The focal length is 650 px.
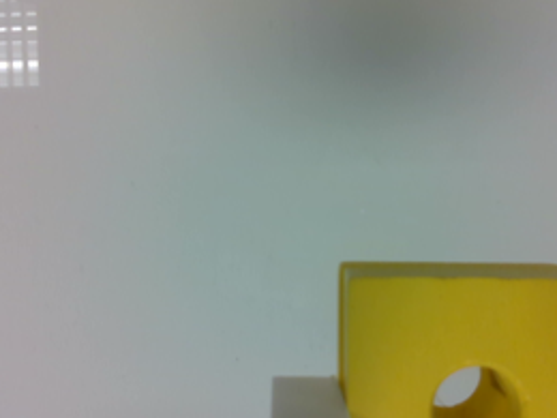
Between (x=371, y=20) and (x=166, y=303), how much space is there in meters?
0.137

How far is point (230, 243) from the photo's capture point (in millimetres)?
261

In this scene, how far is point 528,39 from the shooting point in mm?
253

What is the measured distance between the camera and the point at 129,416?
10.40 inches

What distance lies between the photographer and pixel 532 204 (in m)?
0.255

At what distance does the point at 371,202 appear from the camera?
258 mm

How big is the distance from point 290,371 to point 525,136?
0.131 metres

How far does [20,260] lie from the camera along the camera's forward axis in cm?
26.5

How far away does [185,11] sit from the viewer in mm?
259

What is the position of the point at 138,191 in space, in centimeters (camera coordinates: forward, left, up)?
(26.2, 5.5, 0.7)

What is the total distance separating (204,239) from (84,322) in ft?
0.191

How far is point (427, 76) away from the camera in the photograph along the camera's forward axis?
25.6 cm

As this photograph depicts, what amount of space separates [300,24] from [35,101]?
0.108m

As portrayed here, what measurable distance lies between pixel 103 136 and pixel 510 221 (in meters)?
0.163

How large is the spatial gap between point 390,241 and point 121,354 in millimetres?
116

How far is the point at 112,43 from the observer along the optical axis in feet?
0.856

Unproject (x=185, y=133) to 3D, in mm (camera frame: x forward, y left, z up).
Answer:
(261, 36, 29)

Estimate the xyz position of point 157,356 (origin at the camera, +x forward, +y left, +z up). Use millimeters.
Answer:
(263, 48, -59)
